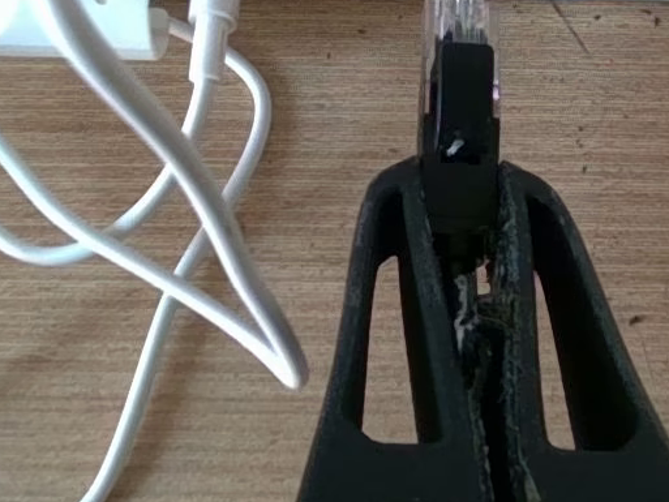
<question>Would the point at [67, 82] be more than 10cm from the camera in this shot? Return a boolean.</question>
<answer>true</answer>
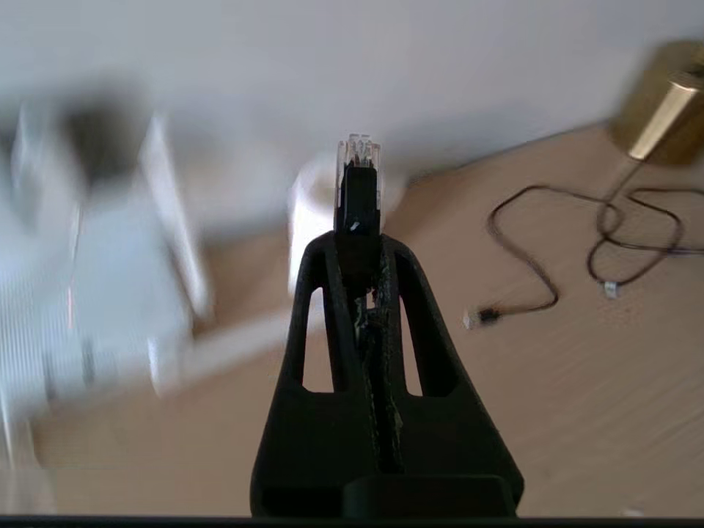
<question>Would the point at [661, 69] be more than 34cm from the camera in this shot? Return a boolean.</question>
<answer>true</answer>
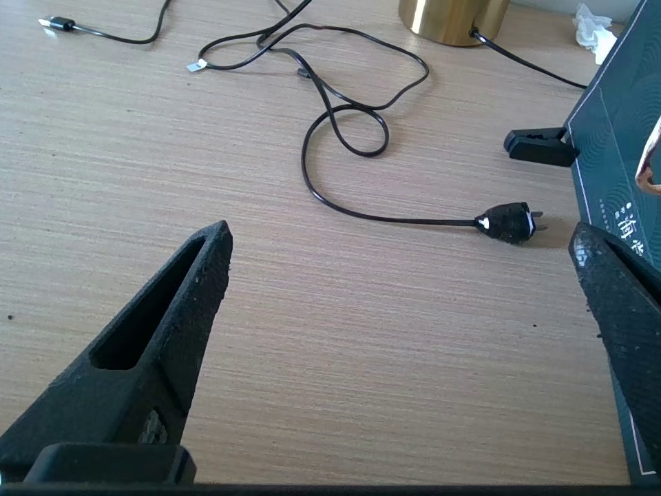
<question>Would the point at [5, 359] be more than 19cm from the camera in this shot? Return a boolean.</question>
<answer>true</answer>
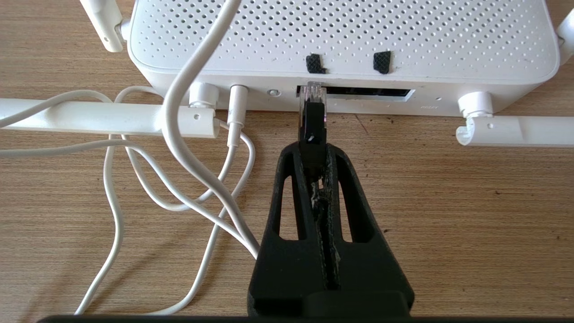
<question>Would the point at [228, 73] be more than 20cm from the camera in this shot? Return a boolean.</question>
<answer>false</answer>
